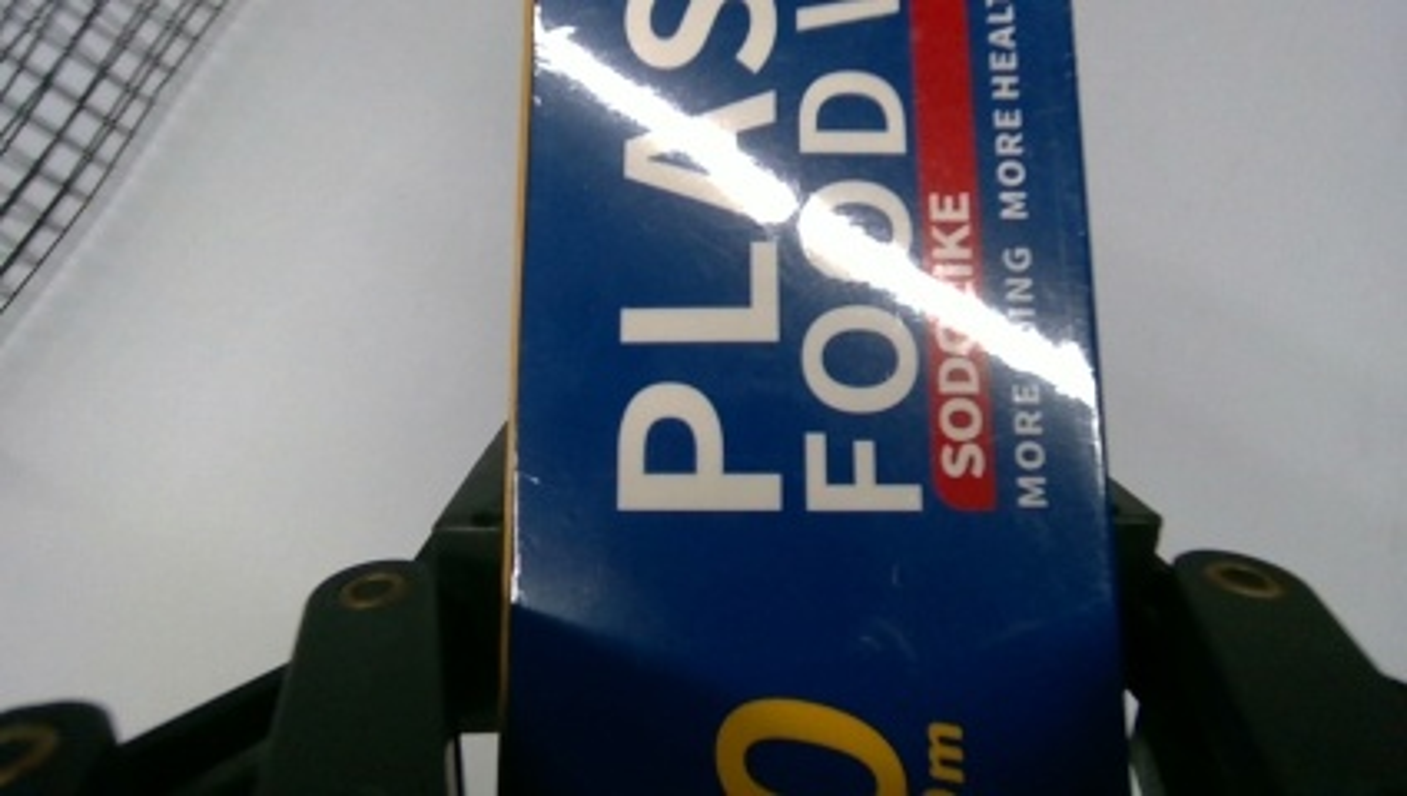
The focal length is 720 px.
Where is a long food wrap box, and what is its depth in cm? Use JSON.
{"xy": [814, 621], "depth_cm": 7.0}
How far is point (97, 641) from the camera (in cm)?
22.5
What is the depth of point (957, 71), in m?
0.08
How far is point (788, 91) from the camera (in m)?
0.08
